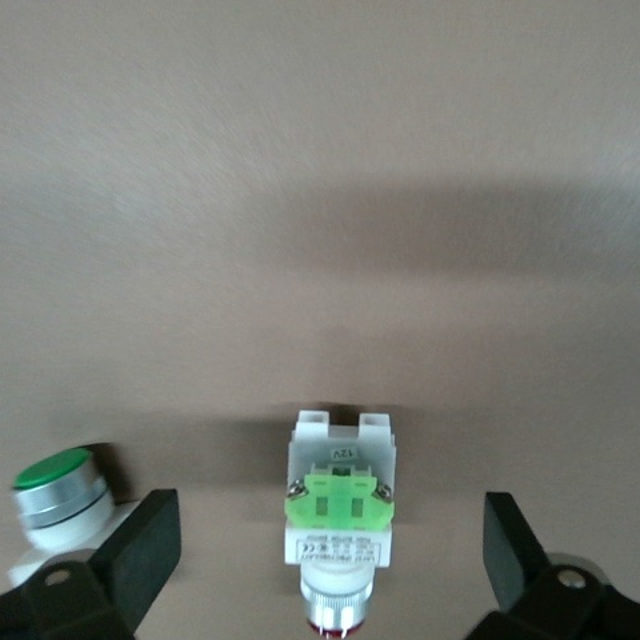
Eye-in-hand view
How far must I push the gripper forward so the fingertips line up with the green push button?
1.9 cm.

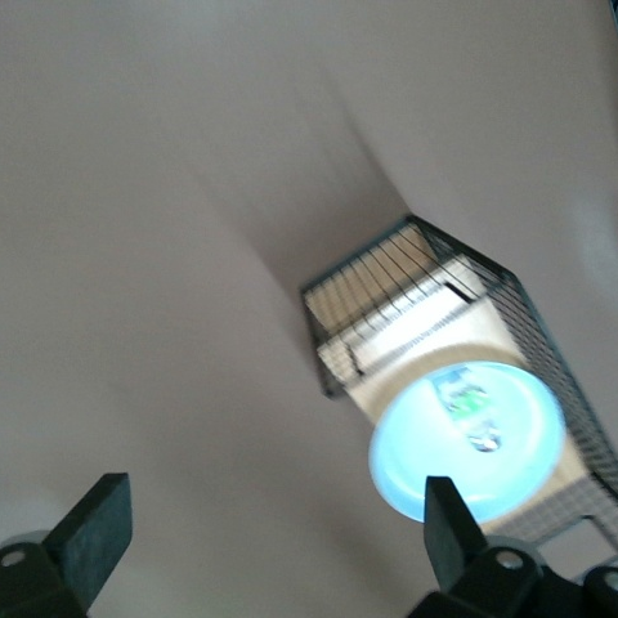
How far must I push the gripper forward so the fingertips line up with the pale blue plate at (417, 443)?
32.0 cm.

